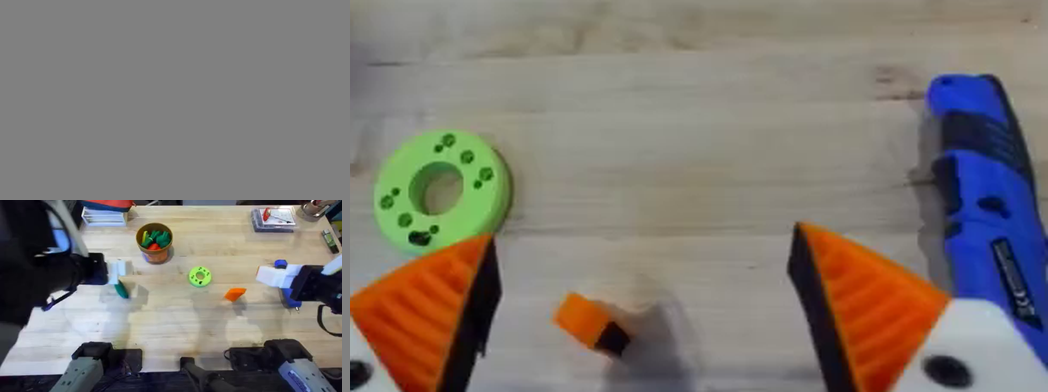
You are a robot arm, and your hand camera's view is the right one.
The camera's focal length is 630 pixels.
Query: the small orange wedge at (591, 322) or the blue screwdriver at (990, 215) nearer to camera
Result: the small orange wedge
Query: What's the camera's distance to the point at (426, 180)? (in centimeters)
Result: 41.3cm
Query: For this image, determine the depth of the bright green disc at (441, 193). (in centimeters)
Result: 41.6cm
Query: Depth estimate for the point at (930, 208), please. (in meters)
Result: 0.412m
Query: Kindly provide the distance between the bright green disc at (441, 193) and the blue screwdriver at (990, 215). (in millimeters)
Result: 342mm
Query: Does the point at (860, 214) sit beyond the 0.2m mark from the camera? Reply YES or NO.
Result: YES
